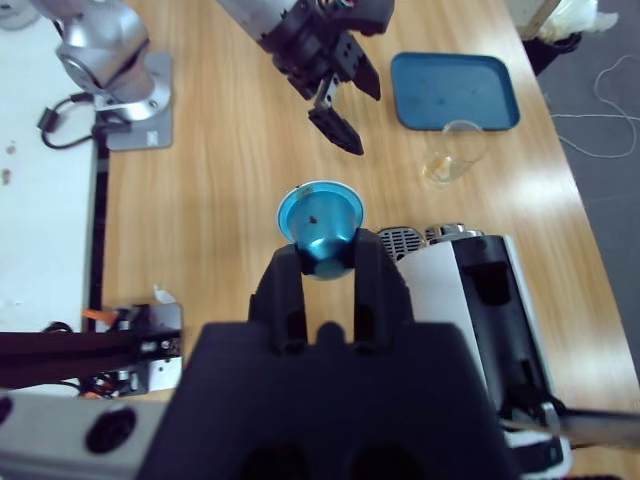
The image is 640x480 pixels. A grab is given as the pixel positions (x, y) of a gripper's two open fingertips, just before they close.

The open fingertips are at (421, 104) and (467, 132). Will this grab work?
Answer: No

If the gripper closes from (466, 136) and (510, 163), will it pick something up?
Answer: No

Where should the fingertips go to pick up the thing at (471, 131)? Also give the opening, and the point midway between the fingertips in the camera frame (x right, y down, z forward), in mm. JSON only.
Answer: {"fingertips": [[427, 142], [468, 175]], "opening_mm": 90, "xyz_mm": [204, -163, 508]}

